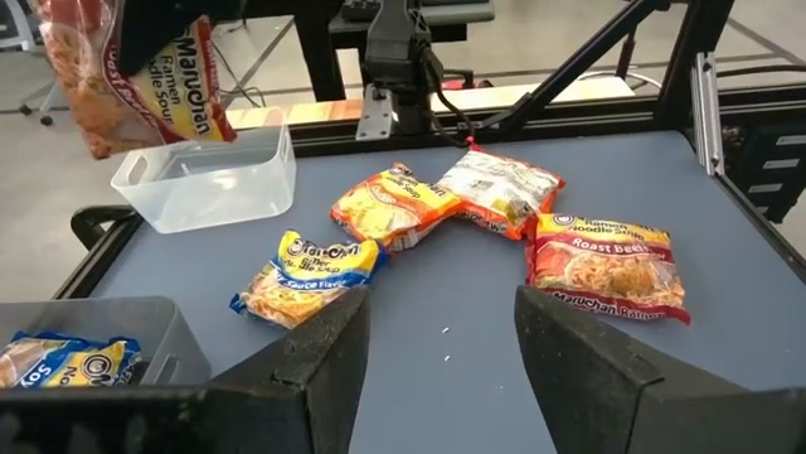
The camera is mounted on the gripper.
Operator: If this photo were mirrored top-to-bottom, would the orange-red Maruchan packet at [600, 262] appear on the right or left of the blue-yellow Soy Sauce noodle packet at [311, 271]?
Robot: right
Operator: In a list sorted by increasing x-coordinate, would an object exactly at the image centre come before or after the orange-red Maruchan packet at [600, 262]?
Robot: before
